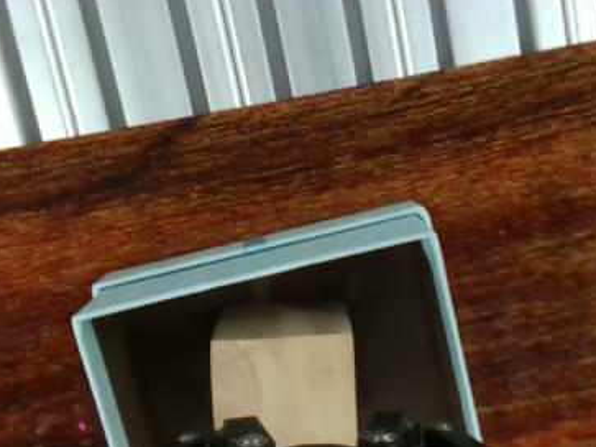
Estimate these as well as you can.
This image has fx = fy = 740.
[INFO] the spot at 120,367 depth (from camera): 33.1 centimeters
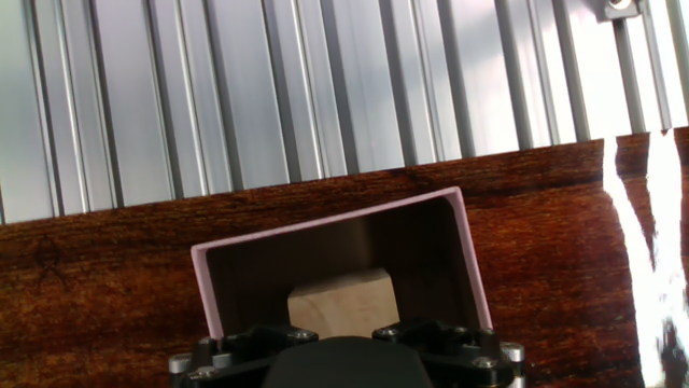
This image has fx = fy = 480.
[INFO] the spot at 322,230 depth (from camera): 33.0 centimeters
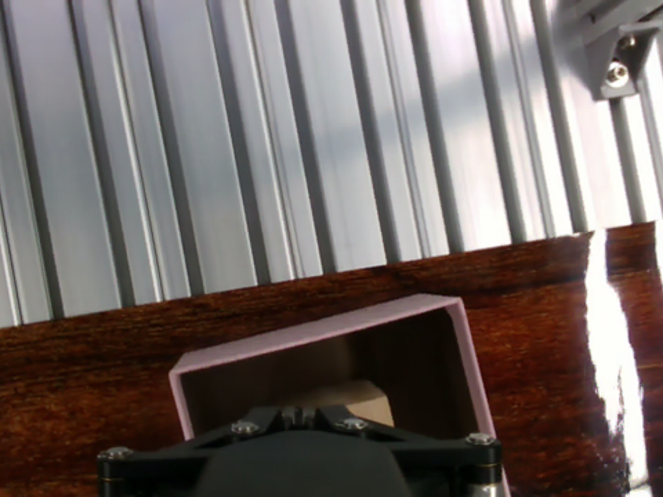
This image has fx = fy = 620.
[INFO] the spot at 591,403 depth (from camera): 39.9 centimeters
